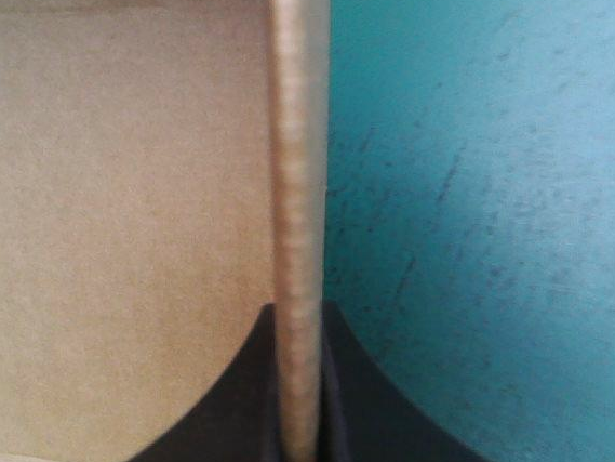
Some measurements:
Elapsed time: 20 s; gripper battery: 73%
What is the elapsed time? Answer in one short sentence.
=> The elapsed time is 20 seconds.
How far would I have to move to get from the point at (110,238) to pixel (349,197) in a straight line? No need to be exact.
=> 5 inches.
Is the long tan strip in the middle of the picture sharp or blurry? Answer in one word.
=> Blurry
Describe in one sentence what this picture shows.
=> A close-up of a plain brown cardboard-like surface with a tan edge running down the middle, a scuffed teal surface on the right, and dark gripper parts at the bottom.
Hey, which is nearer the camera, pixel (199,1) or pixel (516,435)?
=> Pixel (199,1).
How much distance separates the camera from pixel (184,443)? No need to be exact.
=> 3 inches.
